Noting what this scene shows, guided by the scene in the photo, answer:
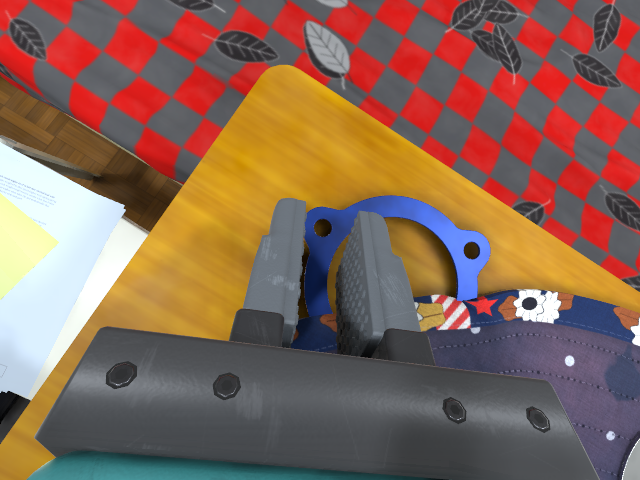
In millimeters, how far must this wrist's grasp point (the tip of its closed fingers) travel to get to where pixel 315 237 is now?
27

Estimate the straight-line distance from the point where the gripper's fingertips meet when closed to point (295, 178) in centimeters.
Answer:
5.0

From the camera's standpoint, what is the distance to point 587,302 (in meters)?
0.177

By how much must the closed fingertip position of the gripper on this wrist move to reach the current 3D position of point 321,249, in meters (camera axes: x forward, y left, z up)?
(0.027, 0.000, -0.004)

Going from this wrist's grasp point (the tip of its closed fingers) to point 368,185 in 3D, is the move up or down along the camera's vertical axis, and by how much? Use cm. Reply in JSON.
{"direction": "up", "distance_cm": 3.0}

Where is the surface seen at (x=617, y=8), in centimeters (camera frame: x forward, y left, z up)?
(59.2, -53.6, 41.7)

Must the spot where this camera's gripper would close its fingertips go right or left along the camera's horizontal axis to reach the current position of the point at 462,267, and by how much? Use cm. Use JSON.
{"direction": "right", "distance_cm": 7.2}

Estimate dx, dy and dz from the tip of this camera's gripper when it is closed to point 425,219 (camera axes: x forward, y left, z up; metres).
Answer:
(0.035, -0.052, 0.011)

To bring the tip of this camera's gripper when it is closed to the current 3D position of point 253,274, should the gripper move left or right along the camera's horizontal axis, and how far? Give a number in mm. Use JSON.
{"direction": "left", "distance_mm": 19}

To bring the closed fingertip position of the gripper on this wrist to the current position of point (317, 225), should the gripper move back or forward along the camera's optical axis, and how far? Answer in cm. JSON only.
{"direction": "forward", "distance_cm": 3.5}

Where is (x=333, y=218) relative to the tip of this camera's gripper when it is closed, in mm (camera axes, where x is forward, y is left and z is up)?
(28, -6, 11)

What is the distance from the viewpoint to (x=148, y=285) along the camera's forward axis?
0.503 ft

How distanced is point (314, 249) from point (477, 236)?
85mm

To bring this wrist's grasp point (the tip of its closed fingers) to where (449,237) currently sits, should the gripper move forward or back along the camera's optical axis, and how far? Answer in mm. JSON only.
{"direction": "forward", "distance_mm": 36}

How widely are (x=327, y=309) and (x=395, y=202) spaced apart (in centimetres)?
6.3

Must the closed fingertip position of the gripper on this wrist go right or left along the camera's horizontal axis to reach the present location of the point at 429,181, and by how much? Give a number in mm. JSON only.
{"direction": "right", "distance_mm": 58}

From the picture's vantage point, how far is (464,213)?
17.8cm

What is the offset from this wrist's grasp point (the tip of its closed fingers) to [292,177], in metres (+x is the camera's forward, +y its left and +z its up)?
(0.036, 0.015, 0.033)

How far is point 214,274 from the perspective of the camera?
0.158m
